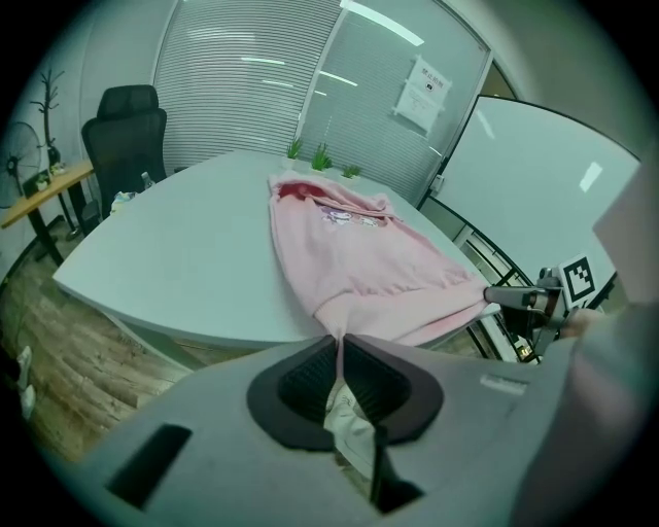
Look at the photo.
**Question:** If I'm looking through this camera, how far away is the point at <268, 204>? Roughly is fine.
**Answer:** It's about 30 centimeters away.

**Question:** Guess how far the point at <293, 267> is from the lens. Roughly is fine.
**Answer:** Close to 17 centimeters.

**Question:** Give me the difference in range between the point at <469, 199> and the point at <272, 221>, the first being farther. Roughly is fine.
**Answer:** The point at <469, 199> sits 51 centimeters further back.

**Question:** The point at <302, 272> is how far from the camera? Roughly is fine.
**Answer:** It's about 17 centimeters away.

